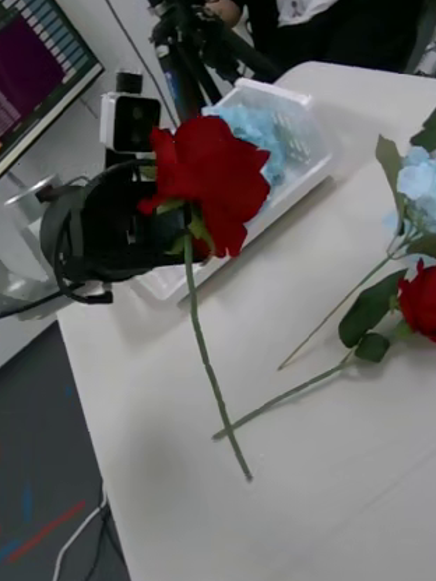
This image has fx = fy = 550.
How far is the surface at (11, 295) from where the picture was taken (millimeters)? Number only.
559

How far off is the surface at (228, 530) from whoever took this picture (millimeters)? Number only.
528

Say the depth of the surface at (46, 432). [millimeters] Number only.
2170

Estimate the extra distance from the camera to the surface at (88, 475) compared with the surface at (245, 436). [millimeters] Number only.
1252

